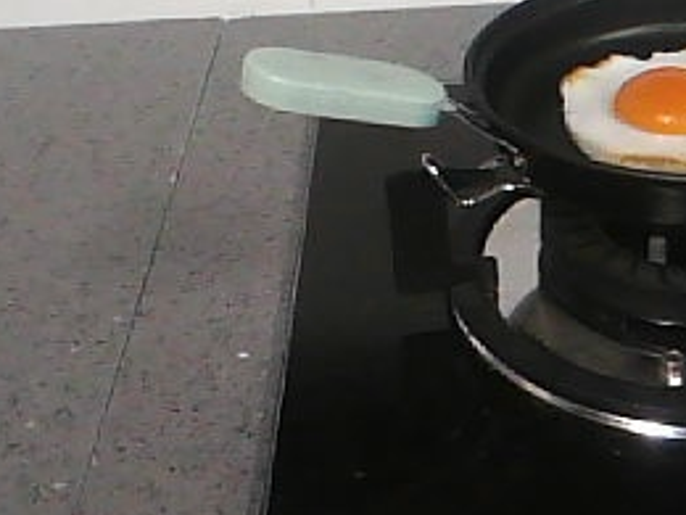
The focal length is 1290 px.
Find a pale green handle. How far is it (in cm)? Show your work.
Position in the image: (302, 83)
Endpoints: (241, 74), (445, 101)
Apparent span = √((445 − 241)² + (101 − 74)²) = 206 px
True span ≈ 6.3 cm
Depth = focal length × true span / apparent span = 1290 × 6.3 / 206 = 39.5 cm
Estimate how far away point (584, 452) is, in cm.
40.8
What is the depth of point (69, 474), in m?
0.42
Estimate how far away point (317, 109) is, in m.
0.39
